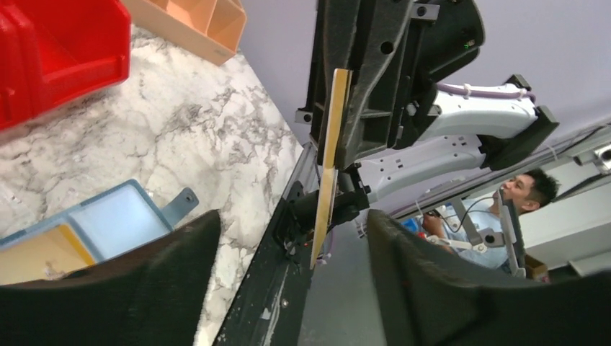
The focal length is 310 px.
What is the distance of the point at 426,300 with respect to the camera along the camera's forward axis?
0.233 feet

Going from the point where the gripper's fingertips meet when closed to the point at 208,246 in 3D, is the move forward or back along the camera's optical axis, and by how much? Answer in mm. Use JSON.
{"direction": "back", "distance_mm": 28}

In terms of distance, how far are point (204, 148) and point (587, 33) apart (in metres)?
0.77

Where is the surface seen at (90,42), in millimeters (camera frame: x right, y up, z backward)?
(-212, 130, -300)

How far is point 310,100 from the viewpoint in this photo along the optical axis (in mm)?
233

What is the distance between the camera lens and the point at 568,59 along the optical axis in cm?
65.1

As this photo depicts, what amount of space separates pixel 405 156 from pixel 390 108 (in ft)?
1.04

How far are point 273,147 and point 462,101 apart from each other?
1.244 feet

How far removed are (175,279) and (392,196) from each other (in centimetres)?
81.5

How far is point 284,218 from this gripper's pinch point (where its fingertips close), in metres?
0.40

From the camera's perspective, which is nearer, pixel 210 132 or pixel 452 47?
pixel 452 47

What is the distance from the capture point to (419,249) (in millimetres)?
93

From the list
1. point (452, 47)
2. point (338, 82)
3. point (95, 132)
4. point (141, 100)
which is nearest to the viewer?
point (338, 82)

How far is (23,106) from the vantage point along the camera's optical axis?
0.21 m

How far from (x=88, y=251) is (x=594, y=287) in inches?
11.43

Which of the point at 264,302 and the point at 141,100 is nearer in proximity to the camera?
the point at 141,100

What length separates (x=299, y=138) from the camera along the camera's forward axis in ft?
2.74

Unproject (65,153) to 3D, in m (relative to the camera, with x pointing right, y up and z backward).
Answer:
(-0.209, 0.020, -0.265)

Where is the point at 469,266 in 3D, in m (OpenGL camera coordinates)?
(0.042, -0.023, -0.081)

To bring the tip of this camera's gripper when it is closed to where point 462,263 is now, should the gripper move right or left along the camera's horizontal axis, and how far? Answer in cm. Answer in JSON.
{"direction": "right", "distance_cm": 4.8}

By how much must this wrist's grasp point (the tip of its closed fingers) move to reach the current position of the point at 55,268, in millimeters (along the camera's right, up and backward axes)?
(-167, -44, -64)

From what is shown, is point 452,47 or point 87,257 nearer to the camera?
point 87,257

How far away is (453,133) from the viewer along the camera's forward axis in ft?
1.31

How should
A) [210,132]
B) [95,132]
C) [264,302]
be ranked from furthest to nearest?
[210,132], [264,302], [95,132]

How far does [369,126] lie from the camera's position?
0.697 feet

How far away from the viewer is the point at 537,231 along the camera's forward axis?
2.66 m
